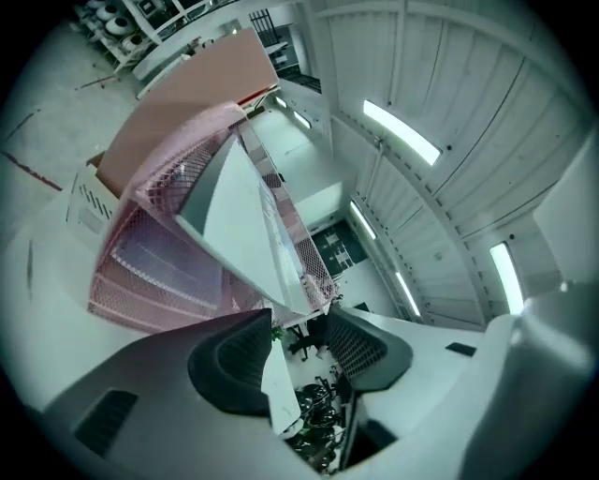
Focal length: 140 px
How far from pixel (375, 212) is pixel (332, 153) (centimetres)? A straight line from pixel (332, 153) to pixel (375, 212) would be 201.1 cm long.
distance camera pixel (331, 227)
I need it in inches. The distance from the camera to pixel (331, 227) is 189.4 in.
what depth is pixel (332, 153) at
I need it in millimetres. Pixel (332, 153) is at a depth of 3518 mm.
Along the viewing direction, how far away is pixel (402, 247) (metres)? The distance from the camera to pixel (402, 247) is 2.959 m.
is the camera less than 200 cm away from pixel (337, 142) nope
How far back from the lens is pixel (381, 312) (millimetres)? The distance between the lens and pixel (381, 312) is 3910 mm.
